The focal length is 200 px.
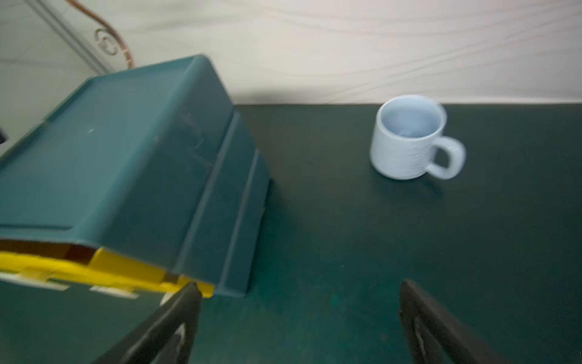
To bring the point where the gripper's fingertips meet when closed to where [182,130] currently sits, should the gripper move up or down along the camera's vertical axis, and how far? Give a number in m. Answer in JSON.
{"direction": "up", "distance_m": 0.095}

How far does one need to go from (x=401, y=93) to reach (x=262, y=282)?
17.19 inches

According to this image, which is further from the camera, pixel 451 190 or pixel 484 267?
pixel 451 190

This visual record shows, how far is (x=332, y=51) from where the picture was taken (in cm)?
42.6

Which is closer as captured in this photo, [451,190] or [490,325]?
[490,325]

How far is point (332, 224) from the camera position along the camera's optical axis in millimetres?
333

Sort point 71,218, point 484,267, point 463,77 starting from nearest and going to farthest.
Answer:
point 71,218 → point 484,267 → point 463,77

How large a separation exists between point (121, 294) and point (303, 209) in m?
0.338

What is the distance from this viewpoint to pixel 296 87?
519 millimetres

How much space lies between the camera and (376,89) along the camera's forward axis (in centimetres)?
44.8

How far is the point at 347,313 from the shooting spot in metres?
0.264

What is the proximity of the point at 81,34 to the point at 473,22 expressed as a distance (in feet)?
3.105

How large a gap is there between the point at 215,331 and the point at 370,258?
0.237 meters

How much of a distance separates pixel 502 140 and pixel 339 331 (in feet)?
1.323

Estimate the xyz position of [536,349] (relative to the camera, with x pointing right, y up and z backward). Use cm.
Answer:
(25.6, -16.8, -21.5)

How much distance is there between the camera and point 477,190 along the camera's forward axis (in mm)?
316

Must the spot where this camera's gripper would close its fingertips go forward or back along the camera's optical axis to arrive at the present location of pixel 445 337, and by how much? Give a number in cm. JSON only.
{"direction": "back", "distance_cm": 2.7}

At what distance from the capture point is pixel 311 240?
326mm

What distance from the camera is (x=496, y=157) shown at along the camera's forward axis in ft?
1.112

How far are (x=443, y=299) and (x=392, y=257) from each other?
0.227ft

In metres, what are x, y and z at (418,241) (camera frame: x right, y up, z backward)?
(0.179, -0.084, -0.294)

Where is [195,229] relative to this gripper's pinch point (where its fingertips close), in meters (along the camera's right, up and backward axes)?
(-0.103, 0.003, -0.114)

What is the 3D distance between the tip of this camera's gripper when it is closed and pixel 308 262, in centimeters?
22.4

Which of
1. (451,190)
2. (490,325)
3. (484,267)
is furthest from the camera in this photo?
(451,190)

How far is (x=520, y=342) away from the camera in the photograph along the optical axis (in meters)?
0.220

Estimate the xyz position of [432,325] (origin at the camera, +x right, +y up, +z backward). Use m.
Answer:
(0.050, -0.050, -0.074)

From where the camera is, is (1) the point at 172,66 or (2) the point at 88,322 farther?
(2) the point at 88,322
